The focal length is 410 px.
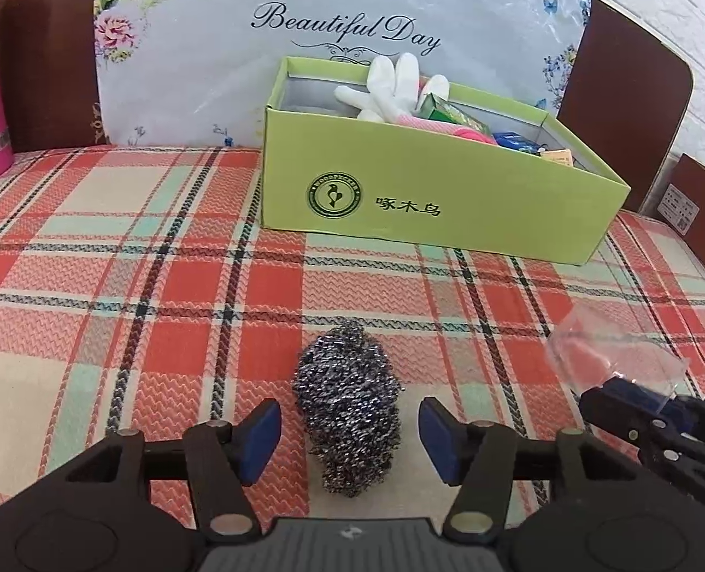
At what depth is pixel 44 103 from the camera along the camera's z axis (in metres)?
0.308

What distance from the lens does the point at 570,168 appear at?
0.817 ft

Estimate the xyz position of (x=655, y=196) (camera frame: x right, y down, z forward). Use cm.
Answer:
(46.0, -14.4, 48.2)

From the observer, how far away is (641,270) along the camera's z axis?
1.136ft

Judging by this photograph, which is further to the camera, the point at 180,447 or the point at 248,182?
the point at 248,182

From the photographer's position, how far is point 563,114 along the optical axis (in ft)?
1.269

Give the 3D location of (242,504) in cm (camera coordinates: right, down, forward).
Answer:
(-2.0, 3.9, 6.3)

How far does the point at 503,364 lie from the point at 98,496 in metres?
0.217

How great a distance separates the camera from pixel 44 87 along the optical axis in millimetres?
296

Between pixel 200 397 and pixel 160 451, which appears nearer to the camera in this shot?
pixel 160 451

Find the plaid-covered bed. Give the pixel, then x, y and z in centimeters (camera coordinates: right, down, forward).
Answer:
(110, 276), at (-14.9, -0.7, 21.9)

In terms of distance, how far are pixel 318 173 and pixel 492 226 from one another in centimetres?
13.2

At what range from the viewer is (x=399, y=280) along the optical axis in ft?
0.857

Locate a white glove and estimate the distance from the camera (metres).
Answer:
(388,84), 0.324 metres

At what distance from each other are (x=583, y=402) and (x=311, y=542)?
0.633 feet

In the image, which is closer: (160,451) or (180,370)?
(160,451)

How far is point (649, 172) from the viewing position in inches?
17.31

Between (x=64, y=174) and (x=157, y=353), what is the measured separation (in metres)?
0.241

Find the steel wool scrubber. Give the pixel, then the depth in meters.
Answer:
(350,406), 0.146 meters

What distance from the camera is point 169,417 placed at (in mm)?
167
